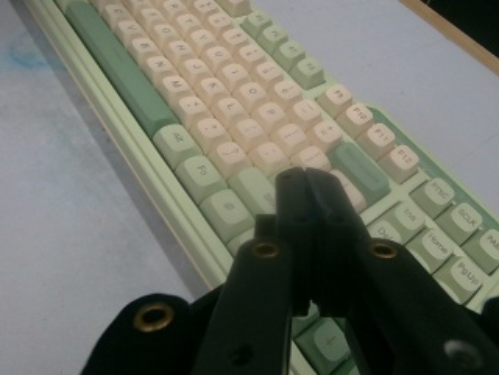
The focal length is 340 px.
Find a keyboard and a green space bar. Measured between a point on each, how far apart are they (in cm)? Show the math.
Keyboard: pixel (223, 108), depth ≈ 19.1 cm
Green space bar: pixel (150, 110), depth ≈ 17.9 cm
Offset across the image ≈ 3.7 cm
Depth offset = 19.1 − 17.9 = 1.2 cm
Total distance = √(offset across the image² + depth offset²) = √(3.7² + 1.2²) = 3.9 cm
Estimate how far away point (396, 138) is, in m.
0.219
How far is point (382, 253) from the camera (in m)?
0.074
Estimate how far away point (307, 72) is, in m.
0.219
